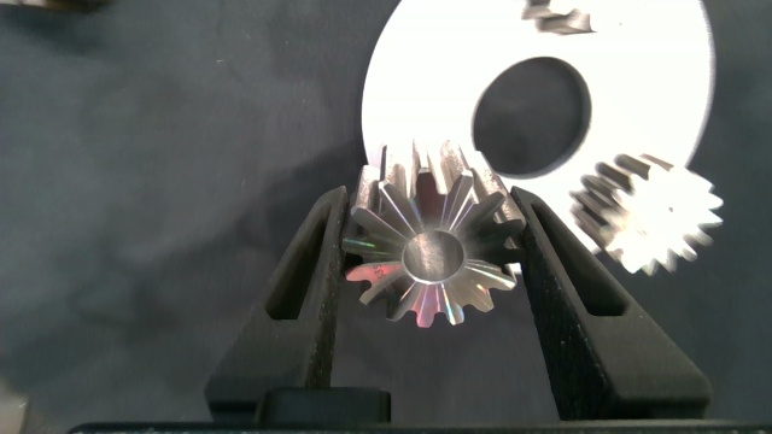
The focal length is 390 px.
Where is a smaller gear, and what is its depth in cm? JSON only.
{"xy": [647, 204], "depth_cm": 13.8}
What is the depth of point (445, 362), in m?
0.216
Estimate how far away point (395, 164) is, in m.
0.112
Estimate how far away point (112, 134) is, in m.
0.161
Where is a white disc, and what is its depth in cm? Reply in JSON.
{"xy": [454, 41], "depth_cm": 14.4}
